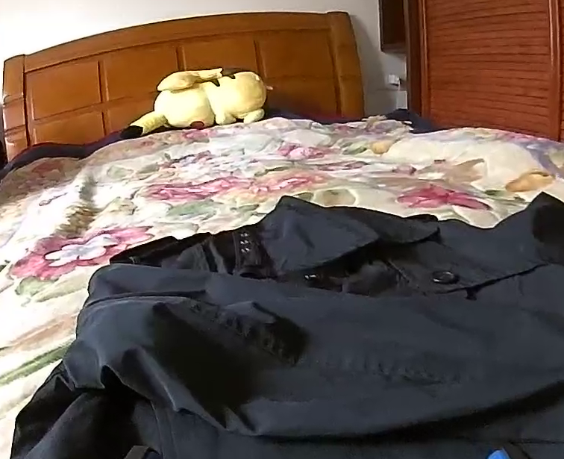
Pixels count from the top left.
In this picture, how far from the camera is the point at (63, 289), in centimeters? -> 47.2
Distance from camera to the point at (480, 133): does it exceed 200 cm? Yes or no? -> no
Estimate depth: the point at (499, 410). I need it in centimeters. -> 20.8
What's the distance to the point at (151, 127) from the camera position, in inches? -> 58.8
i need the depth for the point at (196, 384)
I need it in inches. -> 9.3
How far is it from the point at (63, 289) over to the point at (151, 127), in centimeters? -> 111.6
